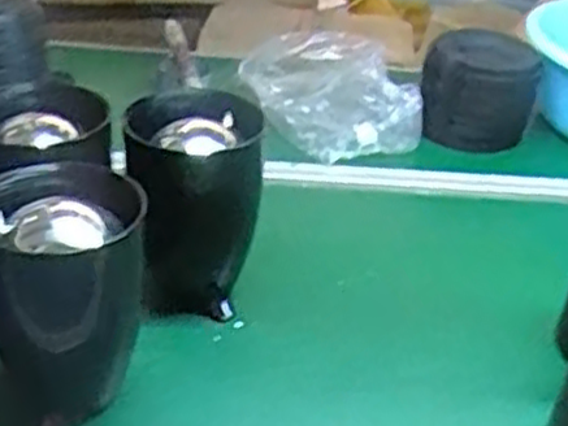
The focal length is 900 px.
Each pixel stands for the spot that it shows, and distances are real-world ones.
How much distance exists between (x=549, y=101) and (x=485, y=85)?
98mm

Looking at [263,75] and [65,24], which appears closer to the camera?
[263,75]

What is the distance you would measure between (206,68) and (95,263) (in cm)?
61.3

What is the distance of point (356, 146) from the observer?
45.96 inches

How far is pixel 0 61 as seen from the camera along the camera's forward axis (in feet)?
3.627

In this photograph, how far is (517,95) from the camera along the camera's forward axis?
1238mm

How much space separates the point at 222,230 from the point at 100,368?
204 mm

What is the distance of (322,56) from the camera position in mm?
1344

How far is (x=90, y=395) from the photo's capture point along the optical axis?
2.464ft

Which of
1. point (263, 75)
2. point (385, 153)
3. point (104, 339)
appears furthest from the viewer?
point (263, 75)

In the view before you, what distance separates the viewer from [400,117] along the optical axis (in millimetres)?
1184

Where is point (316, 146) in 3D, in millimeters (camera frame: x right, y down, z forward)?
(42, -87, 1170)

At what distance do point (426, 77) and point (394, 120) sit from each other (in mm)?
98

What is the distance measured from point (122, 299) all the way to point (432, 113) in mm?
660

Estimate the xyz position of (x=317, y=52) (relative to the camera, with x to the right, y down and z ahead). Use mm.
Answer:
(51, -238, 1340)

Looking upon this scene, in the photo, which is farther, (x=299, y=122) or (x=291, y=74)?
(x=291, y=74)

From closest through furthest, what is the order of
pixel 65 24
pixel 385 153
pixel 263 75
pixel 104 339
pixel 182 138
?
1. pixel 104 339
2. pixel 182 138
3. pixel 385 153
4. pixel 263 75
5. pixel 65 24

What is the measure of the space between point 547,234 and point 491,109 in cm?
26.2

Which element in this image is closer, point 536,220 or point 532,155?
point 536,220

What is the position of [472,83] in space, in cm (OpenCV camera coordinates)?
(25.8, -17.7, 122.5)

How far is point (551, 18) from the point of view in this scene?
1.372m

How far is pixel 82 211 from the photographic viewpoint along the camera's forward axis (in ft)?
2.334

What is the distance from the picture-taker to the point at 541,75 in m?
1.220
